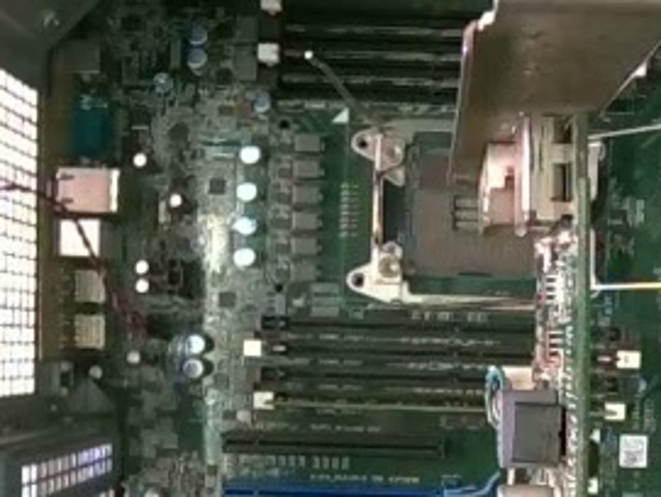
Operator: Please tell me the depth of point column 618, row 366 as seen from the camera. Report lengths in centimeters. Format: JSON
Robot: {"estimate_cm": 36.7}
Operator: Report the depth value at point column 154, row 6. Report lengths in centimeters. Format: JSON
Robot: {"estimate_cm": 41.8}
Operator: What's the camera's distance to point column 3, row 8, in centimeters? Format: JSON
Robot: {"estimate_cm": 32.9}
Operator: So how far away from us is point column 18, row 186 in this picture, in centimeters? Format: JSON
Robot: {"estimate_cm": 36.1}
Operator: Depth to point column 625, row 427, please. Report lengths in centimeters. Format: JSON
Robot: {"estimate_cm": 37.7}
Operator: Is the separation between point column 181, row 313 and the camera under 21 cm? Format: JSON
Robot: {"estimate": false}
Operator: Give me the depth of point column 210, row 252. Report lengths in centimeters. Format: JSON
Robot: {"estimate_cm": 40.5}
